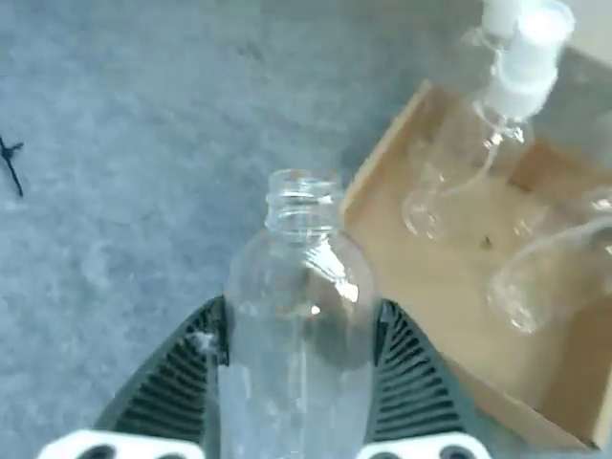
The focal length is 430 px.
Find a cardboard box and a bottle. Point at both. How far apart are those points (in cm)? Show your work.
Cardboard box: at (542, 382), depth ≈ 22.9 cm
Bottle: at (485, 136), depth ≈ 19.4 cm
Difference across the image ≈ 13.1 cm
Depth difference = 22.9 − 19.4 = 3.5 cm
Total distance = √(difference across the image² + depth difference²) = √(13.1² + 3.5²) = 13.6 cm
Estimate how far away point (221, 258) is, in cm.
24.6
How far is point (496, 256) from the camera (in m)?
0.264
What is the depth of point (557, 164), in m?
0.268
